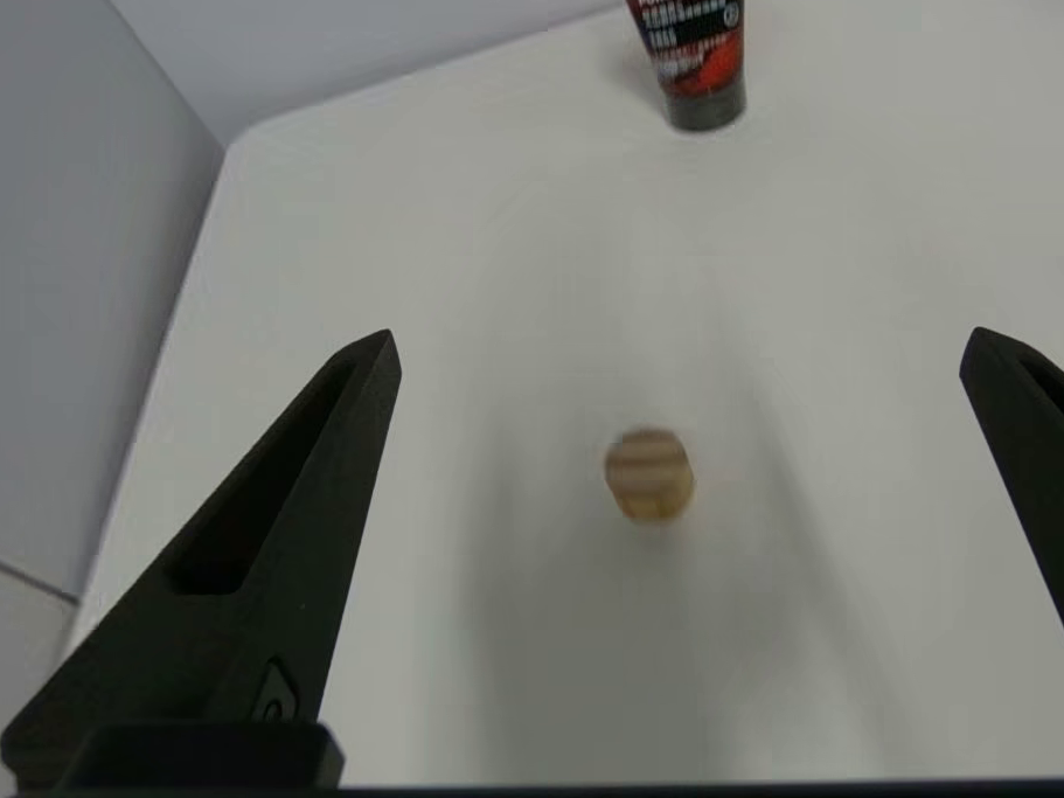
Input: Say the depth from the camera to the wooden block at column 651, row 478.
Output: Approximately 11.0 inches.
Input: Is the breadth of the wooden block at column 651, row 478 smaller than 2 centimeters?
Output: No.
